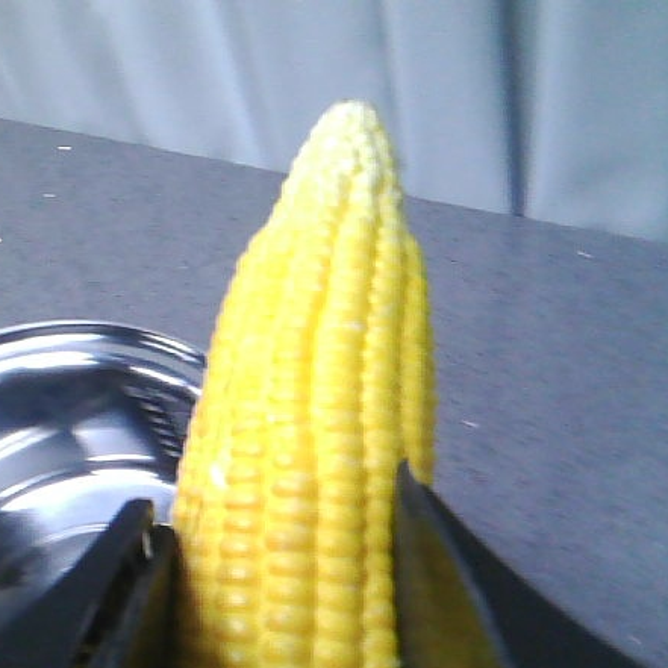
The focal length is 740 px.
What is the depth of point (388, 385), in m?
0.117
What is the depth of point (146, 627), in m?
0.094
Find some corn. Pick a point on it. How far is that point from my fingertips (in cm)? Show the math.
Where the fingertips would meet: at (284, 550), depth ≈ 11.7 cm
Corn: at (315, 402), depth ≈ 11.1 cm
Forward = object depth - fingertip depth = 11.1 - 11.7 = -0.6 cm
Right of the fingertips ≈ 0.5 cm
Down from the fingertips ≈ -2.4 cm
Total distance = sqrt(forward^2 + right^2 + down^2) = sqrt((-0.6)^2 + 0.5^2 + (-2.4)^2) = 2.5 cm
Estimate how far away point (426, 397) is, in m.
0.124
